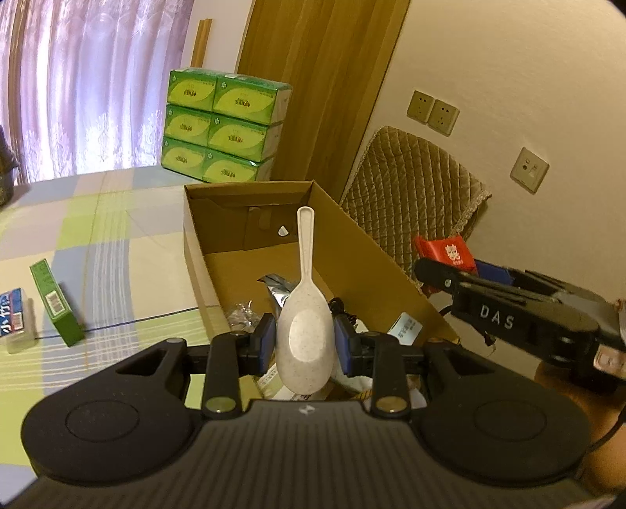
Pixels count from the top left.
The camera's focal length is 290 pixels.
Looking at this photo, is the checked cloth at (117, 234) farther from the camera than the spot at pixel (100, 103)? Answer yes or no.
no
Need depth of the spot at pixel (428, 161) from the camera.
74.1 centimetres
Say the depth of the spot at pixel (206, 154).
59.8 centimetres
